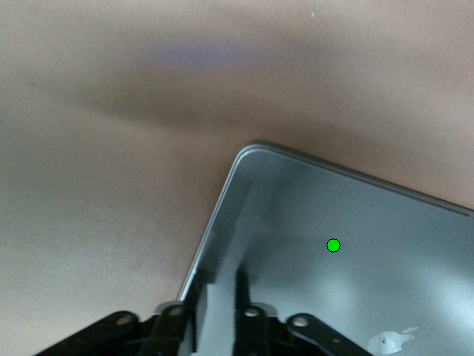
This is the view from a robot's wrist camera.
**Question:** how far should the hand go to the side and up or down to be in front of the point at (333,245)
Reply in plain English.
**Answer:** 6.3 centimetres right and 2.7 centimetres up in the gripper's frame.

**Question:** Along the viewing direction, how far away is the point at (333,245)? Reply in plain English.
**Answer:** The camera is 15.9 centimetres from the point at (333,245).

